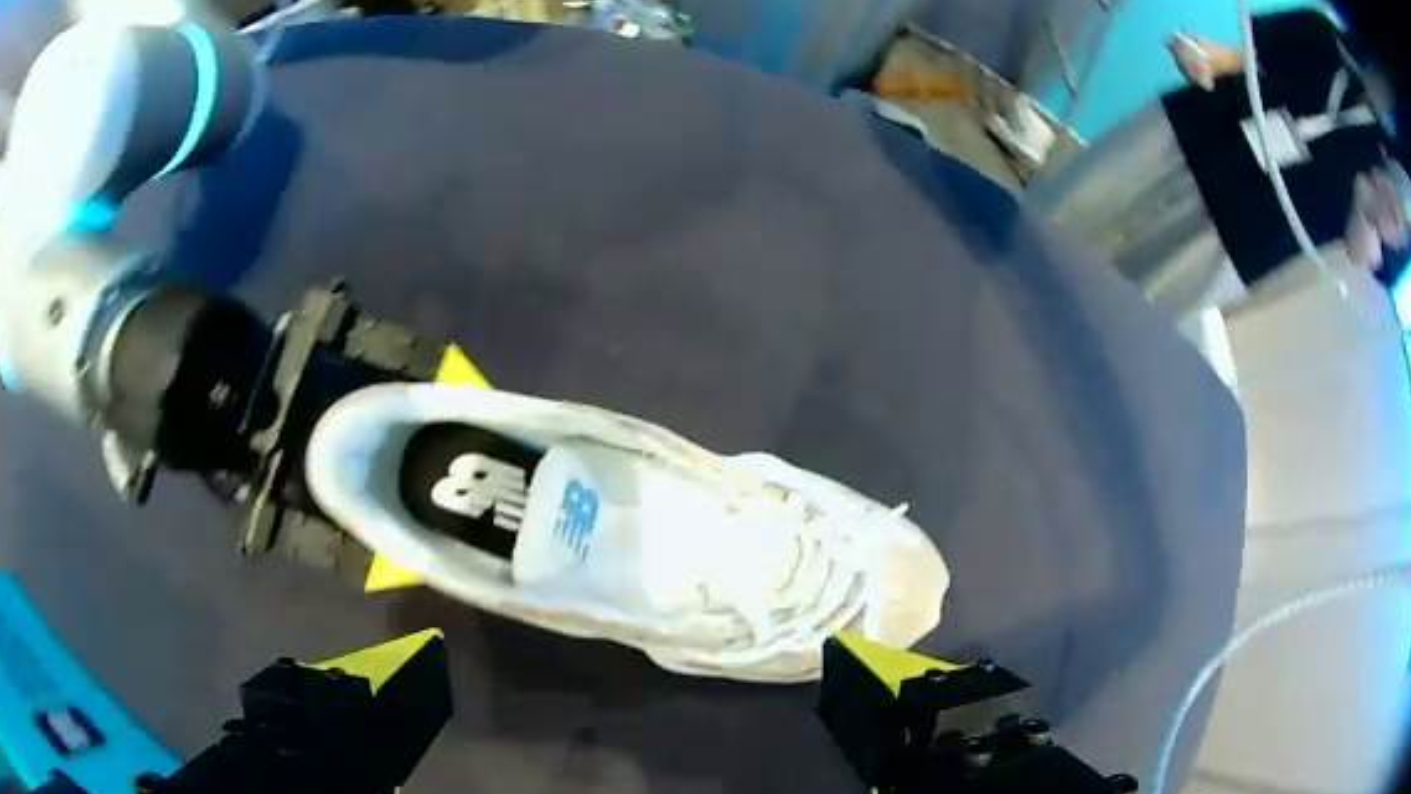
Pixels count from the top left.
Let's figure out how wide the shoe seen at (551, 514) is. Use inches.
3.1 inches
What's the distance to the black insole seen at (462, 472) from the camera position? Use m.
0.233 metres
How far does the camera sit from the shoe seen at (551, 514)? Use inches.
6.9 inches
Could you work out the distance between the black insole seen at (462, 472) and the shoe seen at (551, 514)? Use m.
0.079 metres
